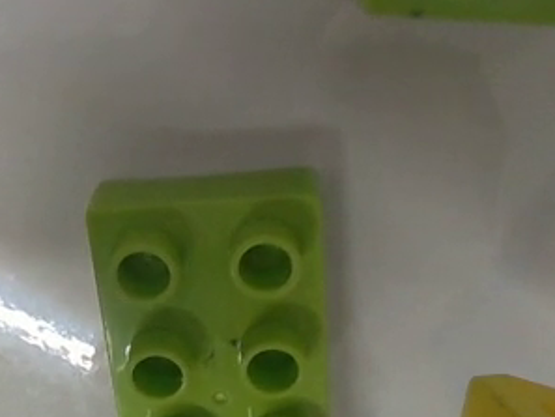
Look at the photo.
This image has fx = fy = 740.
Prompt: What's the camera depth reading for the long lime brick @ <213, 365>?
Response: 11.0 cm

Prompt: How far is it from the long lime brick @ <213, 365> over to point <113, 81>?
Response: 4.4 cm

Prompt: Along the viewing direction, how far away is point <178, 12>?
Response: 9.6 cm

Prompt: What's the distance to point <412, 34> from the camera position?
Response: 9.9 cm

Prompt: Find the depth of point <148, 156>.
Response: 10.4 cm

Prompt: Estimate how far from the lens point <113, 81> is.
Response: 9.9 cm

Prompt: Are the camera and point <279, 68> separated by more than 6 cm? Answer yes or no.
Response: yes

